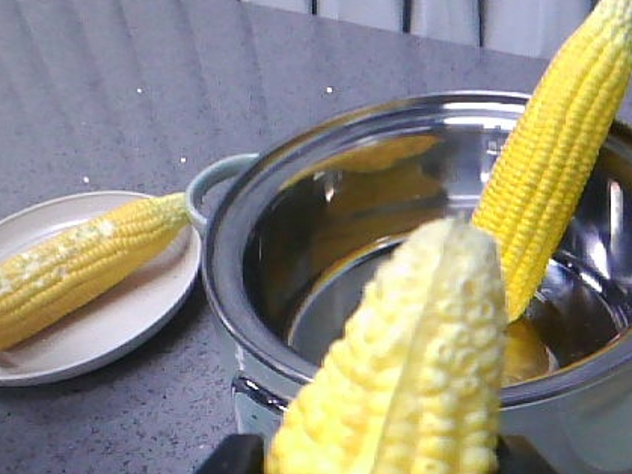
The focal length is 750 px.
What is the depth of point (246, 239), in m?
0.38
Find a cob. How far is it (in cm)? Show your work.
Position in the image: (545, 165)
Edges: (516, 124), (595, 159)
Span in the image = √((595 − 516)² + (159 − 124)²) = 86 px
Real span ≈ 4.3 cm
Depth = focal length × real span ÷ span in the image = 750 × 4.3 ÷ 86 = 37.5 cm
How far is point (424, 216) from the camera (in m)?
0.46
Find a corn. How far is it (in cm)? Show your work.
Position in the image: (21, 296)
Edges: (54, 237), (90, 300)
Span in the image = √((90 − 54)² + (300 − 237)²) = 73 px
Real span ≈ 4.9 cm
Depth = focal length × real span ÷ span in the image = 750 × 4.9 ÷ 73 = 50.3 cm
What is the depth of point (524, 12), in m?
0.75
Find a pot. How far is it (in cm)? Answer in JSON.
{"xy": [312, 210], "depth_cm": 42.5}
